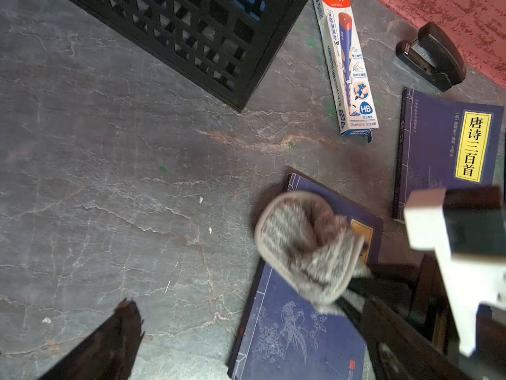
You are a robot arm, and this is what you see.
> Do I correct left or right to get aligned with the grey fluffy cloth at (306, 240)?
right
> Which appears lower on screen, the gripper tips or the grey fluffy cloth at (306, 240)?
The gripper tips
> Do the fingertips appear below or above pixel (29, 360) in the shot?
Above
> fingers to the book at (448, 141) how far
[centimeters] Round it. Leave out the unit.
37
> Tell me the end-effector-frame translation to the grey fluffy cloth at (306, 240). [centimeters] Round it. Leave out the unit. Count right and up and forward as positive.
(5, -6, 11)
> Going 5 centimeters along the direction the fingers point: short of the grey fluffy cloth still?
Yes
